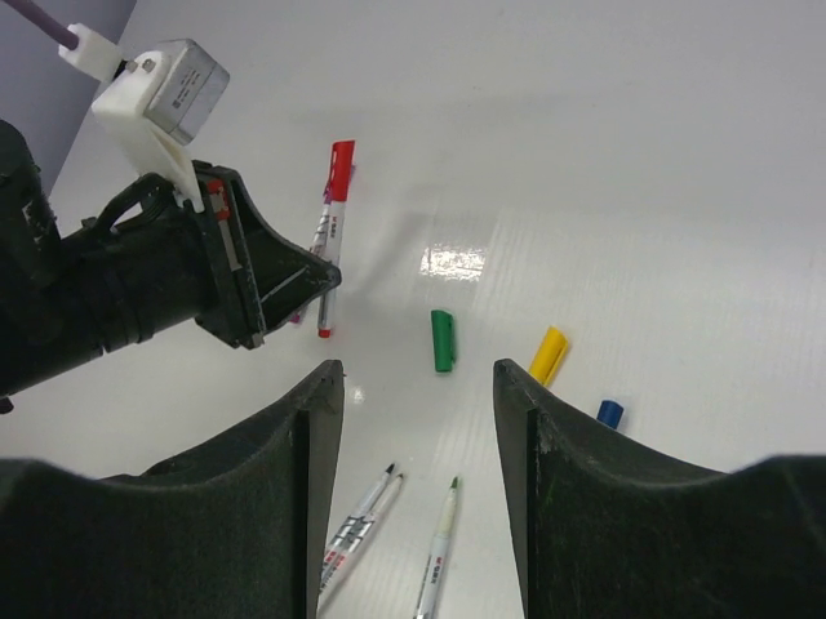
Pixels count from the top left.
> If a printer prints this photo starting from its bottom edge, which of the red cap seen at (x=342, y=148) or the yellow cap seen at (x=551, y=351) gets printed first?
the yellow cap
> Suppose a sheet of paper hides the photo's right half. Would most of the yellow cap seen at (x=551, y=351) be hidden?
yes
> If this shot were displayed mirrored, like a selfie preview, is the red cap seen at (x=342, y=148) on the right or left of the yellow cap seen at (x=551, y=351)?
right
